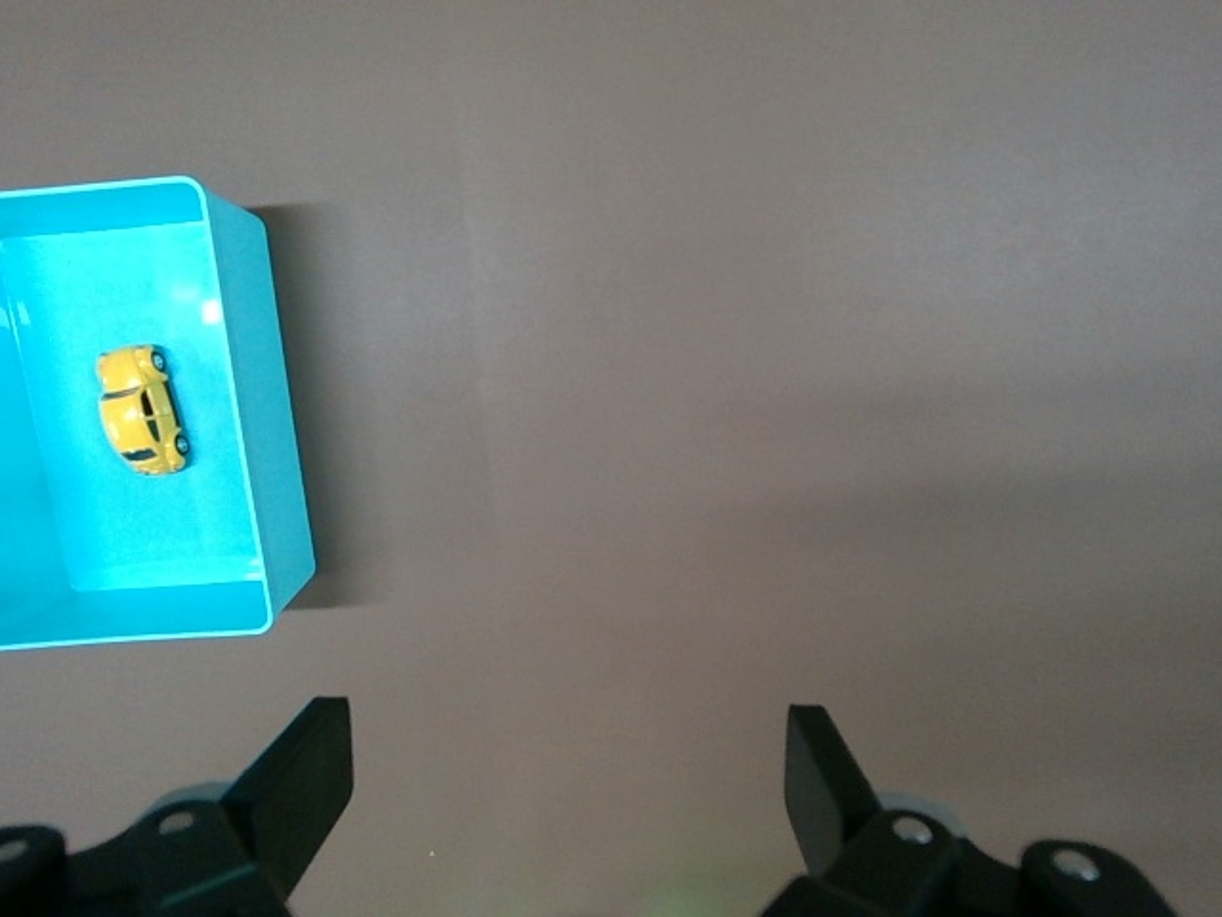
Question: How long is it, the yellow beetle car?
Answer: About 101mm.

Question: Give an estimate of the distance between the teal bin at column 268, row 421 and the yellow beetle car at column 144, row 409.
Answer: About 111mm.

